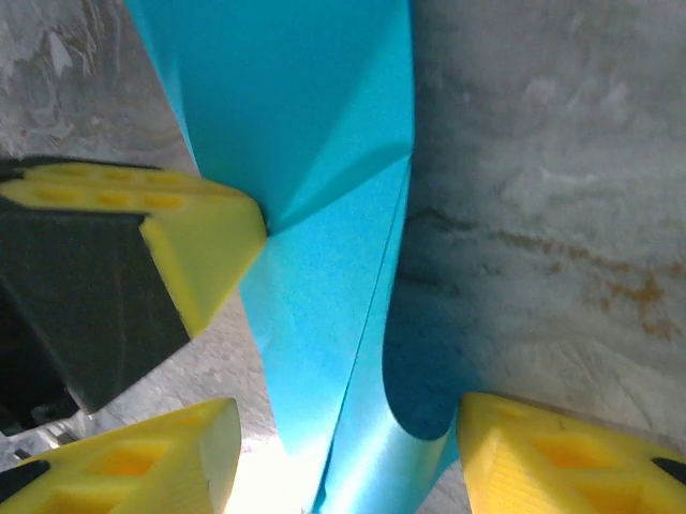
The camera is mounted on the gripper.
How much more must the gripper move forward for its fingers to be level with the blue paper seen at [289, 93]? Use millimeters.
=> 46mm
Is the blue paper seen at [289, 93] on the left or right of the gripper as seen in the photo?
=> left
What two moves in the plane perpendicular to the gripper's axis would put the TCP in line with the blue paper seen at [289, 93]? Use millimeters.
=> left by 15mm, up by 64mm
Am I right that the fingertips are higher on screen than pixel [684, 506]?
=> yes
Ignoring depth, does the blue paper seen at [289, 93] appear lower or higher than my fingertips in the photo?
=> higher
